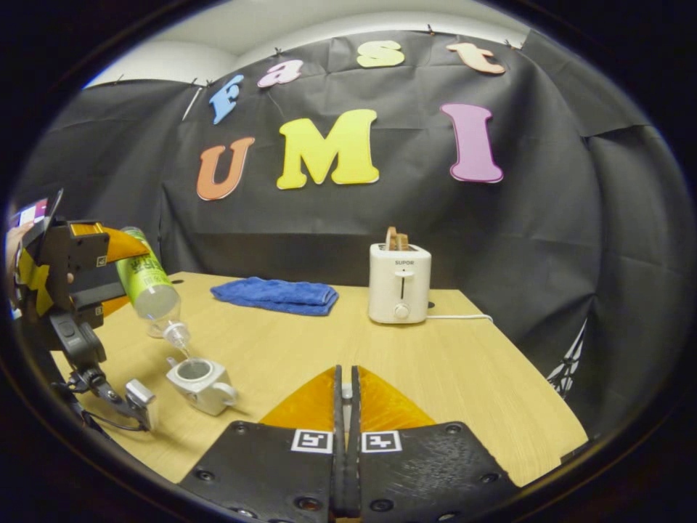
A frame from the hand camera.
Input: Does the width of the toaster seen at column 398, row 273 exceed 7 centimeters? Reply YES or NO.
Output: YES.
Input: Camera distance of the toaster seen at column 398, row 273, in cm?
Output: About 43.9 centimeters.
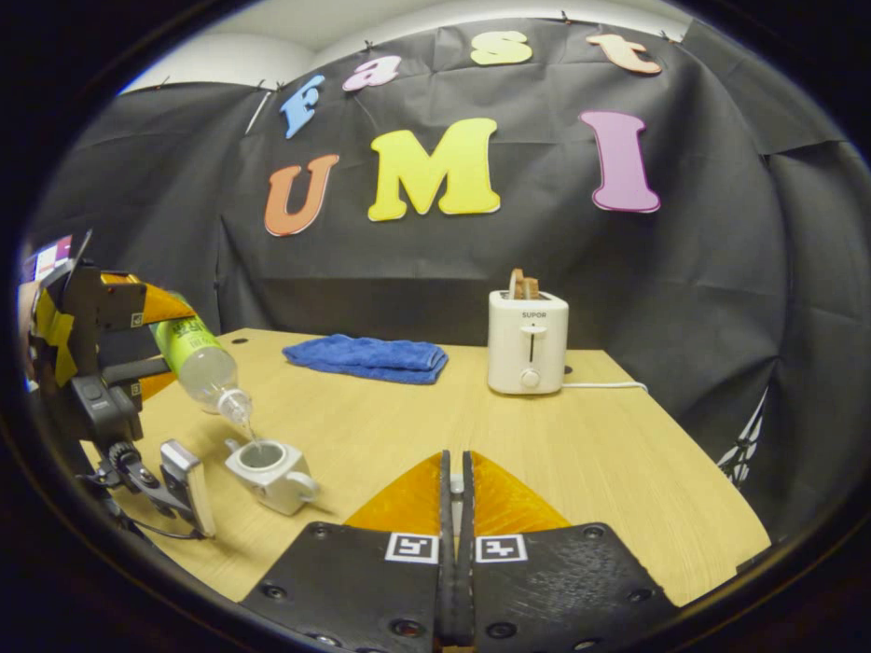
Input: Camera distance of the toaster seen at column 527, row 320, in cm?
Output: About 43.5 centimeters.
